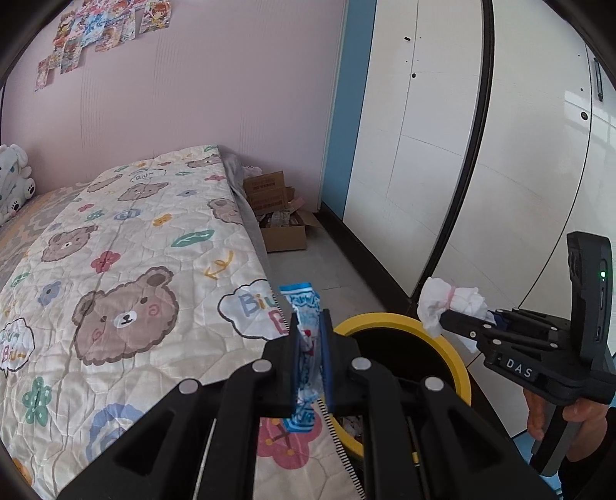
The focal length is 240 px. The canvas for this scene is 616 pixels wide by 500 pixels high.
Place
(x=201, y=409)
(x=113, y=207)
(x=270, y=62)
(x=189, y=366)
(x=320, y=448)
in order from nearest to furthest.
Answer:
(x=201, y=409) < (x=320, y=448) < (x=189, y=366) < (x=113, y=207) < (x=270, y=62)

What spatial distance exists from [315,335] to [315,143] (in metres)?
1.687

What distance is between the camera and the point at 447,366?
34.7 cm

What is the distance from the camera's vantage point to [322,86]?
1291 millimetres

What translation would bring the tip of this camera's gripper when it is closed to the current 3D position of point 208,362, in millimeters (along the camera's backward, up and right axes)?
(-137, -97, -130)

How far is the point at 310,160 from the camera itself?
161.5 cm

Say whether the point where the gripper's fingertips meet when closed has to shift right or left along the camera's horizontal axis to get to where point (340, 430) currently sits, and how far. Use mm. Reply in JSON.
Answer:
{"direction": "right", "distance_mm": 41}

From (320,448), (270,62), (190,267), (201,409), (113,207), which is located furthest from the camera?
(270,62)

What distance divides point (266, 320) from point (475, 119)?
0.848 meters

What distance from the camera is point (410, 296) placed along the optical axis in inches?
38.55

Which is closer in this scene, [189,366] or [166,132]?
[189,366]

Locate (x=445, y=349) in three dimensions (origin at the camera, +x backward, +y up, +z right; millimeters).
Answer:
(-361, -161, 252)

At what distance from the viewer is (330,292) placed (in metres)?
1.265

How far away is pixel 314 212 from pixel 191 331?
1.671 meters

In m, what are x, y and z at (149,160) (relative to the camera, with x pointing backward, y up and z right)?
(-1.165, 0.653, -1.021)

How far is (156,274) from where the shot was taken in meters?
0.388

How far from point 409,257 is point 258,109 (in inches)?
50.24

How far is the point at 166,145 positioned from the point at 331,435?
1.685 meters

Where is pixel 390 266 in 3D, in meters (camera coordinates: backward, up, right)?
(-1.105, -0.023, 0.403)

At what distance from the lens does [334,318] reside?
1123 mm

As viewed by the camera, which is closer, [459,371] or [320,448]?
[320,448]

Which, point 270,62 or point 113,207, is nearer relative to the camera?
point 113,207

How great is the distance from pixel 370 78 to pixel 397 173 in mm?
595

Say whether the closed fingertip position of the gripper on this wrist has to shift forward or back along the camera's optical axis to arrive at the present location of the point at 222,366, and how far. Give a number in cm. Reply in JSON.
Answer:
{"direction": "forward", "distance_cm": 13.7}

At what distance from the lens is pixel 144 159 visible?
120.2 cm

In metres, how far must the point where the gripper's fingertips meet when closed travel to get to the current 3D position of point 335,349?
0.040

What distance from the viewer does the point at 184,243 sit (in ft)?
1.578
